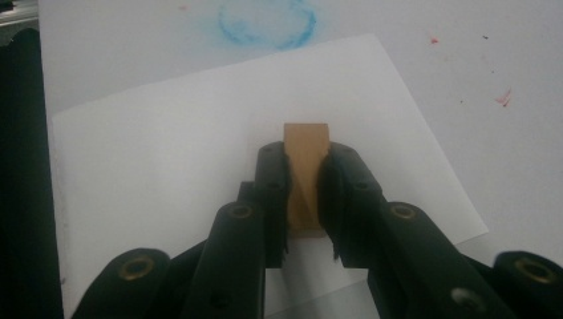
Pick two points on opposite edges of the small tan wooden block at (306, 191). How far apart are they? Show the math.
True size ≈ 3.7 cm
Opposite edges: (306, 124), (306, 237)
Size in the image = 237 - 124 = 113 px
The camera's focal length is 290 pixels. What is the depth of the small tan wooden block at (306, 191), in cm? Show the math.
Distance from the camera = focal length × true size / size in the image = 290 × 3.7 / 113 = 9.5 cm
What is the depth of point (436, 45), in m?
0.144
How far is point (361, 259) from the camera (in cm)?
7.9
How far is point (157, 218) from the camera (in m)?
0.106
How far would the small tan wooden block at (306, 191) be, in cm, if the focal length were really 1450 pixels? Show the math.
Distance from the camera = focal length × true size / size in the image = 1450 × 3.7 / 113 = 47.5 cm
